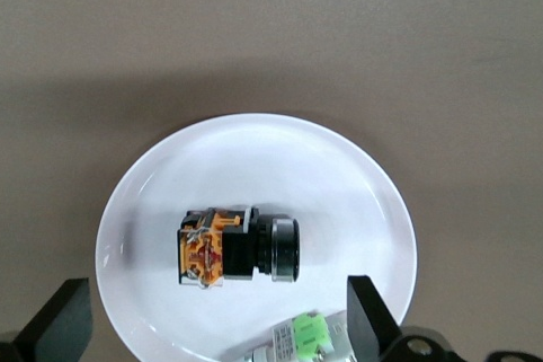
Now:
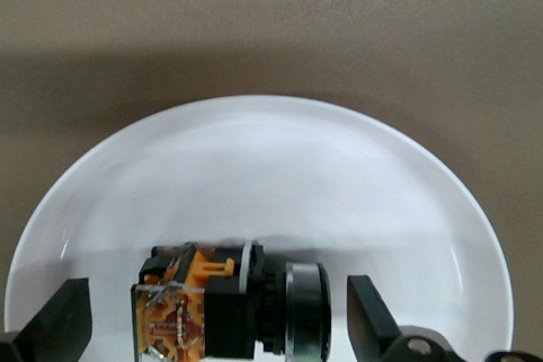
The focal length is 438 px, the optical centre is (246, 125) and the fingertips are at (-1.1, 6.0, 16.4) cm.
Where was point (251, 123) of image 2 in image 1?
[250, 130]
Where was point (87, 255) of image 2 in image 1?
[146, 216]
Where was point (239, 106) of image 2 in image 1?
[242, 120]
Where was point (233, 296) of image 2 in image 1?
[240, 235]
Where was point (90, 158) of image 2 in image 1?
[150, 153]
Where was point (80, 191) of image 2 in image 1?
[141, 175]
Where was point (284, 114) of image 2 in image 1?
[270, 124]
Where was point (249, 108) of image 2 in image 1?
[248, 121]
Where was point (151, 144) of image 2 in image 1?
[186, 145]
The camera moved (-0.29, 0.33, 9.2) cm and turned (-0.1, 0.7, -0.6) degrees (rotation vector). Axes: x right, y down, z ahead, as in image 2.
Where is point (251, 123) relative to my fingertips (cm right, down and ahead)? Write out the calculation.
Same point in image 1: (250, 130)
Lens distortion: small
Without the rotation = (250, 130) rotated by (0.1, -0.7, 0.6) degrees = (245, 129)
Disparity in x = 245 - 251 = -6 px, too small to triangulate
Depth by eye: about 15.3 cm
Right of the camera = (x - centre x) * depth / focal length = (251 - 246) * 15.3 / 438 = 0.2 cm
Down from the camera = (y - centre y) * depth / focal length = (123 - 125) * 15.3 / 438 = -0.1 cm
From the fingertips = (right, down, depth) - fingertips = (0.2, -0.1, 15.3) - (-1.1, 6.0, 16.4) = (1.3, -6.1, -1.1) cm
Between the fingers? no
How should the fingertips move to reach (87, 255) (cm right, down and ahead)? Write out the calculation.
Same point in image 1: (146, 216)
Lens distortion: small
Without the rotation = (146, 216) rotated by (0.1, -0.7, 0.6) degrees = (139, 214)
Disparity in x = 139 - 87 = 52 px
Pixels from centre = 139 - 246 = -107 px
Depth = (focal length * move right - pixels from centre * move ahead) / disparity = (438 * (-0.29) - (-107) * 9.2) / 52 = (-127.02 - (-984.4)) / 52 = 857.38 / 52 = 16.5 cm
Right of the camera = (x - centre x) * depth / focal length = (87 - 246) * 16.5 / 438 = -6.0 cm
Down from the camera = (y - centre y) * depth / focal length = (255 - 125) * 16.5 / 438 = 4.9 cm
From the fingertips = (right, down, depth) - fingertips = (-6.0, 4.9, 16.5) - (-1.1, 6.0, 16.4) = (-4.9, -1.1, 0.1) cm
Between the fingers? maybe
